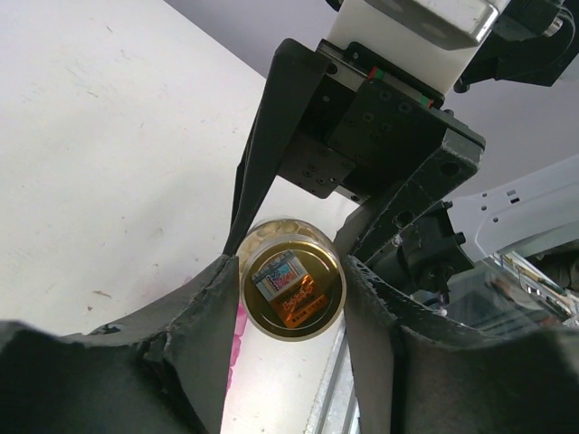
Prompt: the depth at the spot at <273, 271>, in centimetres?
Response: roughly 13.2 cm

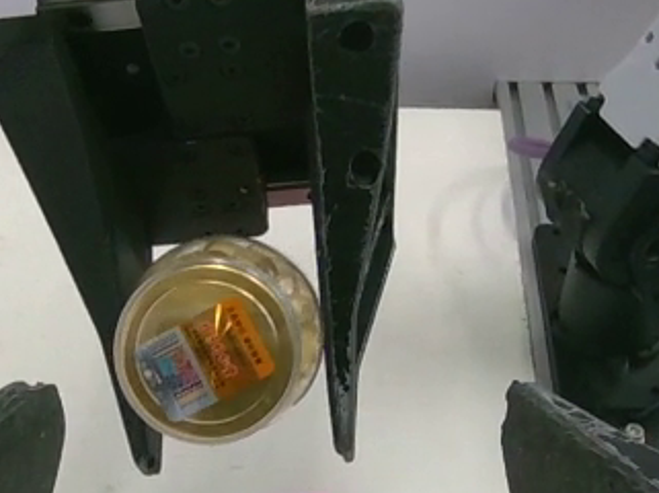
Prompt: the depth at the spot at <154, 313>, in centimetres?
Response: roughly 16.7 cm

